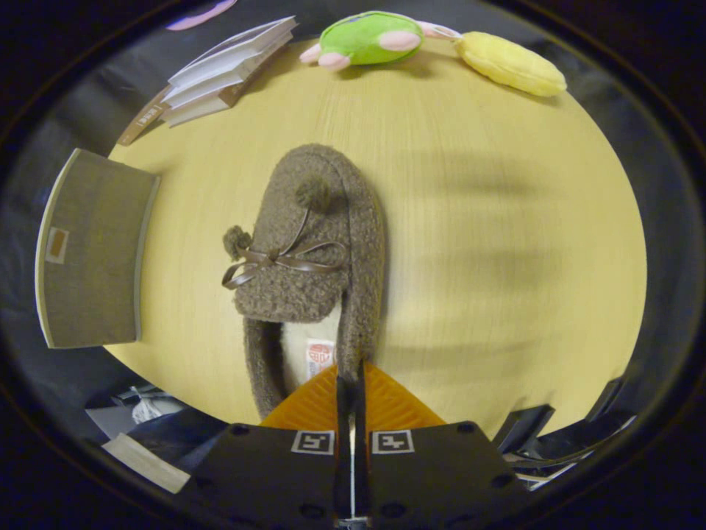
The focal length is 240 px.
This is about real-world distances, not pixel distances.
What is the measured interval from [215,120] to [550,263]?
47.9 centimetres

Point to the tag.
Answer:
(320, 360)

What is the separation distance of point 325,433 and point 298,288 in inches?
3.58

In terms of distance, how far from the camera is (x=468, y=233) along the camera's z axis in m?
0.18

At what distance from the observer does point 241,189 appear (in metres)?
0.23

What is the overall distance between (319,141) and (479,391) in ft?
1.03

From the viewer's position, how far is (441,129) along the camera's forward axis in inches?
7.92

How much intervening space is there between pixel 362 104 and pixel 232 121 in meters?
0.19

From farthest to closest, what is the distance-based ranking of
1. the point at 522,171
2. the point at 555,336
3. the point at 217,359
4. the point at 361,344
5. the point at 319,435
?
the point at 217,359
the point at 522,171
the point at 555,336
the point at 361,344
the point at 319,435

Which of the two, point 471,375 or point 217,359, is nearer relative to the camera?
point 471,375

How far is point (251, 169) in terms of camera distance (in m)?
0.23

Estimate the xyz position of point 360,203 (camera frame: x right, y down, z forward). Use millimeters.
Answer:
(5, -45, 150)

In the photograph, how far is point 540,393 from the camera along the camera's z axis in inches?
5.69

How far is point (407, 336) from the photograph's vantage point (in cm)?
17.7

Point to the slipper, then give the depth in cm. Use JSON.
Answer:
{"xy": [309, 243], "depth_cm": 14.3}

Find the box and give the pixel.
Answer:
(89, 250)

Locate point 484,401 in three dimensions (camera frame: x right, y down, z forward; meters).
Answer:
(0.116, 0.137, 0.157)

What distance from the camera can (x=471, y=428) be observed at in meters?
0.06

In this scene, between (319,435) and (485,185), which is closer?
(319,435)

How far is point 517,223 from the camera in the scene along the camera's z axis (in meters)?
0.17

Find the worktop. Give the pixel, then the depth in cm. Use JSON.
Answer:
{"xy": [504, 243], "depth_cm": 17.4}
